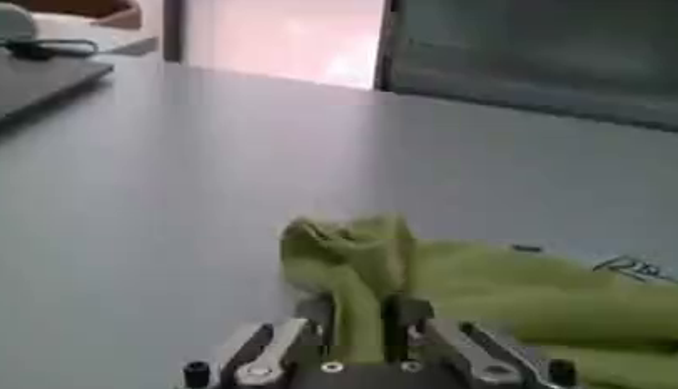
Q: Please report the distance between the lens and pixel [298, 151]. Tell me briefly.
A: Approximately 16.4 inches.
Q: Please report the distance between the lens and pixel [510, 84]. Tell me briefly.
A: Approximately 46.0 inches.
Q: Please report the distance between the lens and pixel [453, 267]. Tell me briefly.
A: Approximately 10.1 inches.
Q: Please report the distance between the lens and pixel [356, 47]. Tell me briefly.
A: Approximately 68.5 inches.
